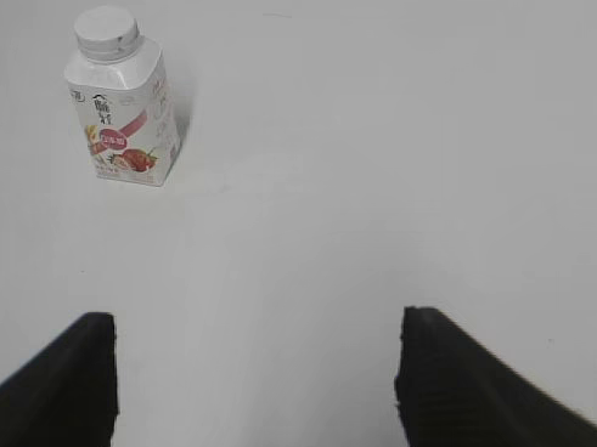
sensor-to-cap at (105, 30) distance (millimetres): 367
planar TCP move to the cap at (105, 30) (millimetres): left by 89 and up by 32
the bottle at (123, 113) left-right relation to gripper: left
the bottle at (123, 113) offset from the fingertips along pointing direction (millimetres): 295
